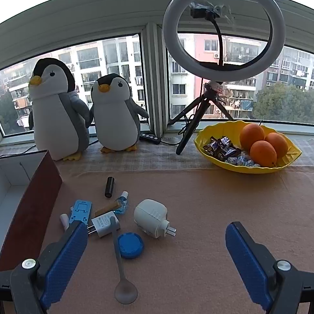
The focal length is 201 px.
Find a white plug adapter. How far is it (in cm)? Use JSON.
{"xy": [152, 218], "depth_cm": 32.9}
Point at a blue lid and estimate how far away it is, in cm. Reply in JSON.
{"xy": [131, 246], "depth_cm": 32.9}
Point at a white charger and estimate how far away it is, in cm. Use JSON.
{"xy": [104, 224], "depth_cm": 35.5}
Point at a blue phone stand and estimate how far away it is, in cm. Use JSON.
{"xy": [80, 212], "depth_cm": 38.9}
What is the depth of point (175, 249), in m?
0.333
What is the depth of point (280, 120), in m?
0.628
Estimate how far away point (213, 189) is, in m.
0.436
